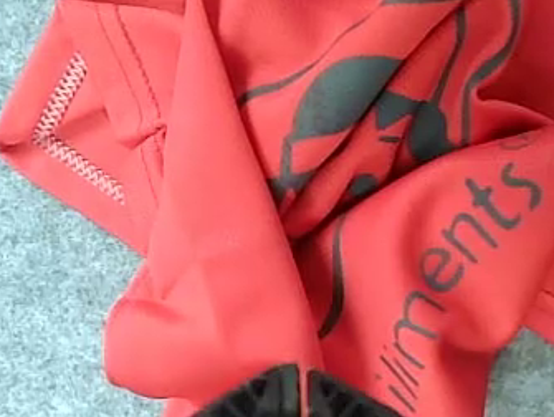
depth from camera for the red shirt at pixel (362,159)
[A] 204 mm
[B] 297 mm
=> A
How far is the red shirt at pixel (362,159) to the point at (362,255)?
[A] 7 mm
[B] 26 mm
[C] 3 mm
[D] 13 mm
=> B
Need the closer of the point at (144,4) and the point at (187,280) to the camera.
[A] the point at (144,4)
[B] the point at (187,280)
=> B
